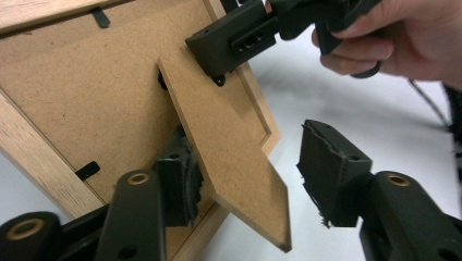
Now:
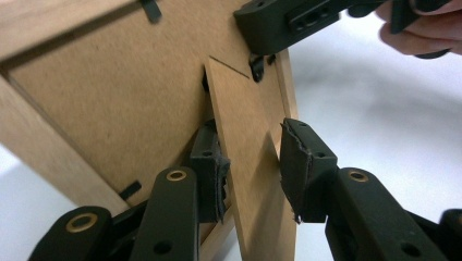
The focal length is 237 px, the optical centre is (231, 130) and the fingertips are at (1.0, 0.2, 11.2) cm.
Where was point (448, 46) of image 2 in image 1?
[372, 65]
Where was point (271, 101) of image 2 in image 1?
[241, 106]
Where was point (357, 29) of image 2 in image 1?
[305, 46]
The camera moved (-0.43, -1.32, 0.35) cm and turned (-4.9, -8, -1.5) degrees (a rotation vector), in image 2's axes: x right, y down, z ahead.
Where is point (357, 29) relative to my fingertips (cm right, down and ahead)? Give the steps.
Match in image 1: (305, 46)
Lens distortion: small
Corrected for the turn = (305, 46) rotated by (4.9, 8, 1.5) degrees = (349, 19)
Shift in y = 19 - 29 = -10 px
Pixels from centre = 19 - 130 = -111 px
Depth = (focal length × move down - pixels from centre × move ahead) / shift = (237 × (-1.32) - (-111) × 0.35) / (-10) = (-312.84 - (-38.85)) / (-10) = -273.99 / (-10) = 27.4 cm
Right of the camera ≈ 14.8 cm
Down from the camera ≈ -11.8 cm
From the fingertips = (right, down, depth) - fingertips = (14.8, -11.8, 27.4) - (1.0, 0.2, 11.2) = (13.8, -12.0, 16.2) cm
Between the fingers? no
